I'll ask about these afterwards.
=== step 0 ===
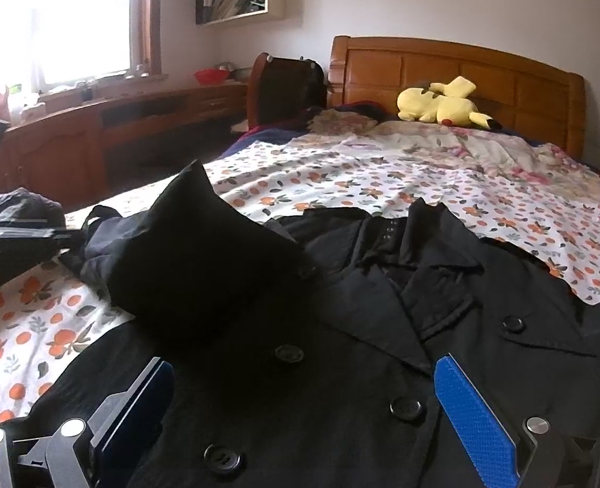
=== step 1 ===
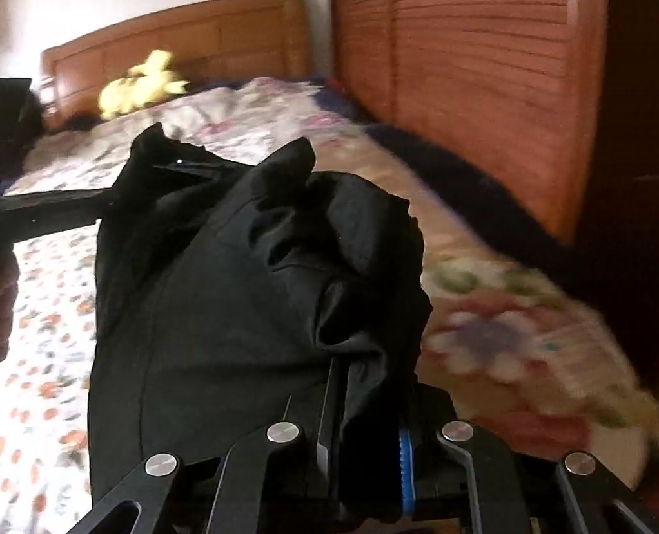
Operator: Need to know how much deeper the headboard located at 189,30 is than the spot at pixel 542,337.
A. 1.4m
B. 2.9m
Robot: A.
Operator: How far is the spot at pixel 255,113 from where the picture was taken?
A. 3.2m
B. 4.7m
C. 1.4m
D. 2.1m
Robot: C.
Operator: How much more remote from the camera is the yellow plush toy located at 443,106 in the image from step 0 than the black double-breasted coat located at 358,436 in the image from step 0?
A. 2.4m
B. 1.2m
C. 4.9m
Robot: B.
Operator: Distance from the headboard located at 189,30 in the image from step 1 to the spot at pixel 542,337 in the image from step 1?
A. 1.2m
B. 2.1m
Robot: B.
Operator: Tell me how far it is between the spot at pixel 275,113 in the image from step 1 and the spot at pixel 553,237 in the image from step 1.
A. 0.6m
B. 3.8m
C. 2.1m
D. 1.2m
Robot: D.
